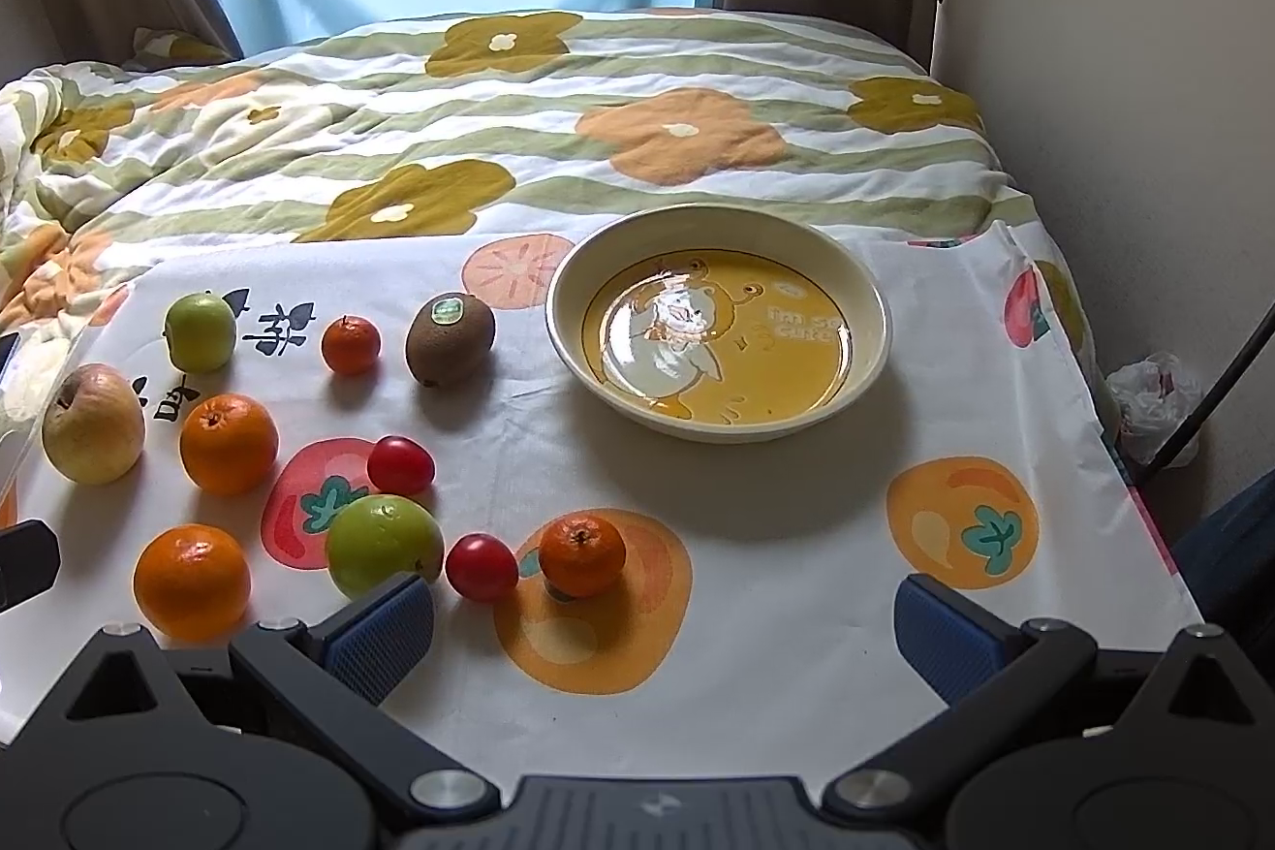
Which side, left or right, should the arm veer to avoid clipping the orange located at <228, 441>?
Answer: Right.
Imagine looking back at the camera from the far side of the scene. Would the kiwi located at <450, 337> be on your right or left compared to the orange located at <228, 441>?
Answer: Left.
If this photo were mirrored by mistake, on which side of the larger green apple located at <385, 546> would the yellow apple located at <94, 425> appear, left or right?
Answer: Right.
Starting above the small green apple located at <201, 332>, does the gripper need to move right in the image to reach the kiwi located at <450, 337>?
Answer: Yes.
